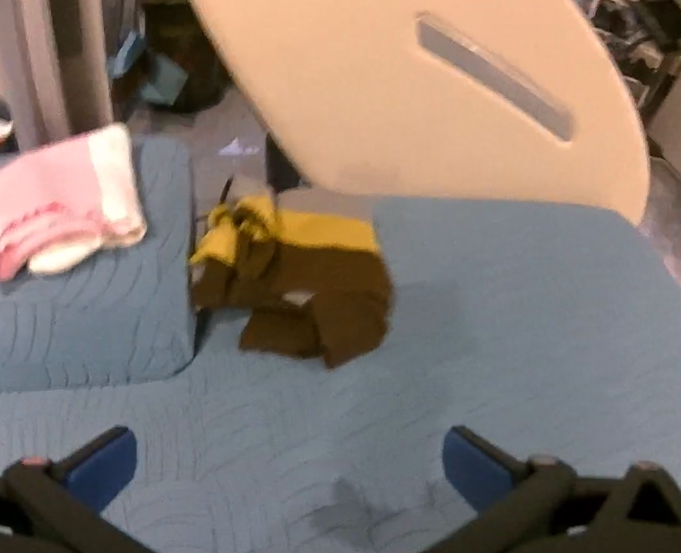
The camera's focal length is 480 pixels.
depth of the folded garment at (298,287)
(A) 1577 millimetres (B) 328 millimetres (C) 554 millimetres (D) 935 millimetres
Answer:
C
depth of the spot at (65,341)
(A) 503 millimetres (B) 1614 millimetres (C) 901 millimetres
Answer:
A
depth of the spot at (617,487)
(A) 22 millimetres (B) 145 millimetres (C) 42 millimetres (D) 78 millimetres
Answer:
D
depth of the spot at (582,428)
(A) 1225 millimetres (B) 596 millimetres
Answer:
B
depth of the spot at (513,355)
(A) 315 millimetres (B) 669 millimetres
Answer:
B
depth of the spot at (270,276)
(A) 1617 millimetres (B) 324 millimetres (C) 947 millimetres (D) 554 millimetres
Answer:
D
